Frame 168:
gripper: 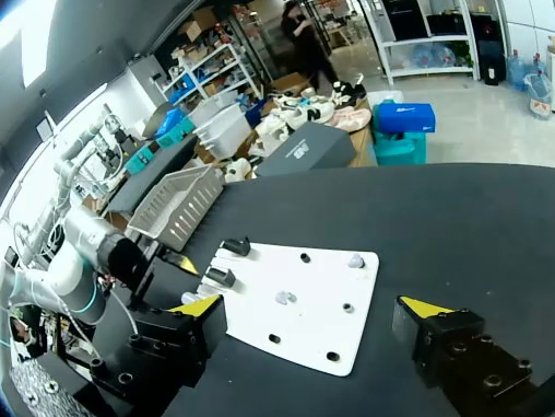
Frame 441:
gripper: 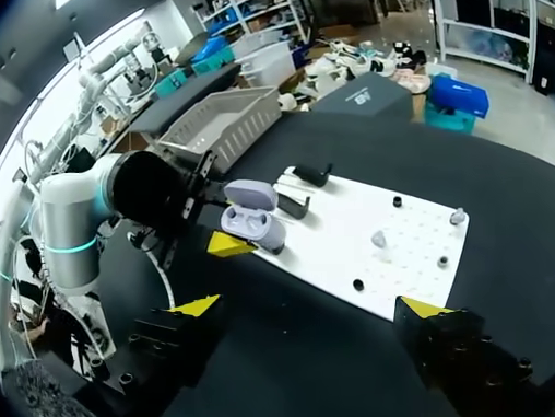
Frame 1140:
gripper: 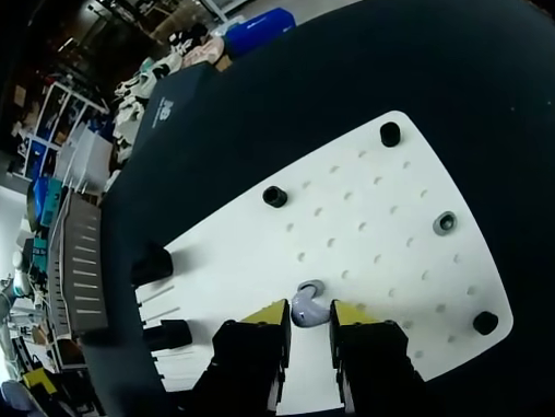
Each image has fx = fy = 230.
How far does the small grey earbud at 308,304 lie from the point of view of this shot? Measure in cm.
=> 8.7
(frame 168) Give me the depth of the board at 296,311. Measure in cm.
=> 27.4
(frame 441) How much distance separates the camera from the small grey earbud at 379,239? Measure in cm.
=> 22.5
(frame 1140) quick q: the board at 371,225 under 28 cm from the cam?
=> yep
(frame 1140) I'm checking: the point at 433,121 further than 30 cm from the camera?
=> nope
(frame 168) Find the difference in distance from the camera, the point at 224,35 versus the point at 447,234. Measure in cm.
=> 243.2
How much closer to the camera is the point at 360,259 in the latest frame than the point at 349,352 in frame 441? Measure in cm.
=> 8.7
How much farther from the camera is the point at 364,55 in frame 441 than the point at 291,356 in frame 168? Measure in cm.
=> 50.9
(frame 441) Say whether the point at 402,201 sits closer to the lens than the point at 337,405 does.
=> nope
